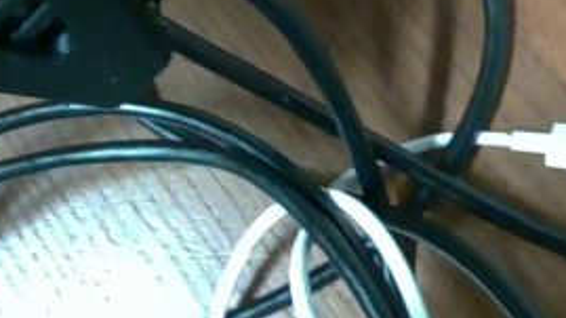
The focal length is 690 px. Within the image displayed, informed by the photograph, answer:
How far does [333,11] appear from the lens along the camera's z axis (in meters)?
0.16

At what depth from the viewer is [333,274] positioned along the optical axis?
0.15 m

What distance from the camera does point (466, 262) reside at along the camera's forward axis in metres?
0.14

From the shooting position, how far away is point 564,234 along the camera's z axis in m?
0.14

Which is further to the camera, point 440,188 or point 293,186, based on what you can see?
point 440,188

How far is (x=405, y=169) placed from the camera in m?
0.15

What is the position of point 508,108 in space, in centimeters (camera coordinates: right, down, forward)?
(5.1, -1.1, 15.2)

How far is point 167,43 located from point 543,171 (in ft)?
0.29

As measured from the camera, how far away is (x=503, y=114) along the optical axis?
152mm

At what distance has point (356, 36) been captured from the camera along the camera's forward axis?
0.527ft

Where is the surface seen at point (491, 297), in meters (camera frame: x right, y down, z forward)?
(0.046, 0.030, 0.147)

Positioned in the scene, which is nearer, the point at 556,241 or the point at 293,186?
the point at 293,186

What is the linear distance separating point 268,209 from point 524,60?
0.222ft

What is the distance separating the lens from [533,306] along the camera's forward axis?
14.2cm

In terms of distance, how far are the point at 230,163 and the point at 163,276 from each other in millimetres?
42

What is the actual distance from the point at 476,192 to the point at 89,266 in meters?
0.09

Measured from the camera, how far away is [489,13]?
0.502 feet

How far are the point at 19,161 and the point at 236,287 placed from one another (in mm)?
59

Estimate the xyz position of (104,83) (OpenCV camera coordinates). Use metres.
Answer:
(-0.026, -0.011, 0.102)
